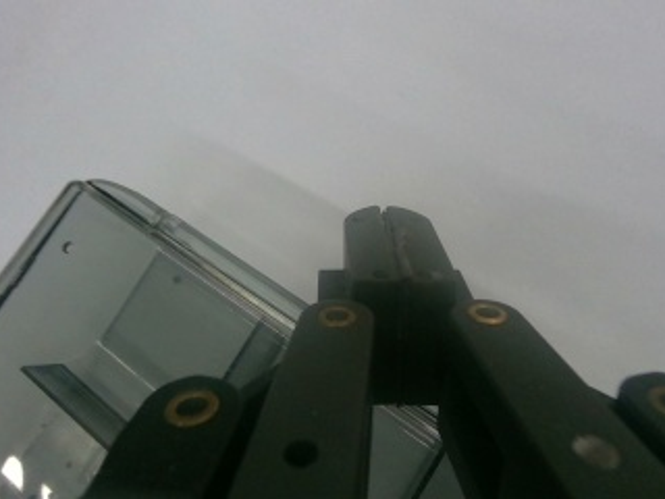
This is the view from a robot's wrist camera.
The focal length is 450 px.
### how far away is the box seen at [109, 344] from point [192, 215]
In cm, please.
Around 5.5 cm, point to point.

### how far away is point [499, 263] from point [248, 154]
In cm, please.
Around 9.9 cm, point to point.

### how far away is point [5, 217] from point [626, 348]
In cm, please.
Around 23.5 cm, point to point.

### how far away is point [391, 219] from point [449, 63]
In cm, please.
Around 7.8 cm, point to point.

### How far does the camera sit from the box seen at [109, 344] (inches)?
Its depth is about 6.5 in.

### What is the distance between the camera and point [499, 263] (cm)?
Roughly 14.1 cm from the viewpoint.

